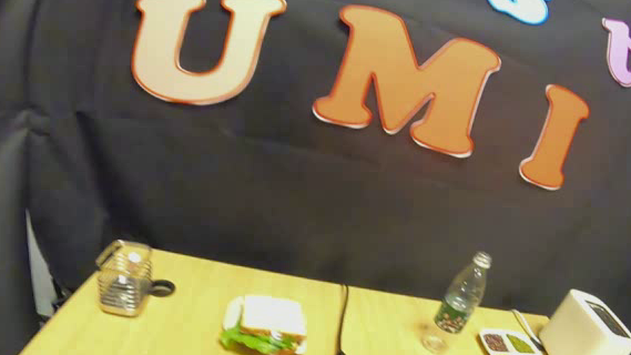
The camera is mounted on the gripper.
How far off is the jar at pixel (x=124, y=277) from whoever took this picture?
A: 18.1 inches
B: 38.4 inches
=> A
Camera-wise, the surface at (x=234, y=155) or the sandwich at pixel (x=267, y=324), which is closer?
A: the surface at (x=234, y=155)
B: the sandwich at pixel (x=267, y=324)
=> B
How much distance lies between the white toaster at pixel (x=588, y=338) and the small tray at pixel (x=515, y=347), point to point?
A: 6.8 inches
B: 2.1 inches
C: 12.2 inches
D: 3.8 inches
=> A
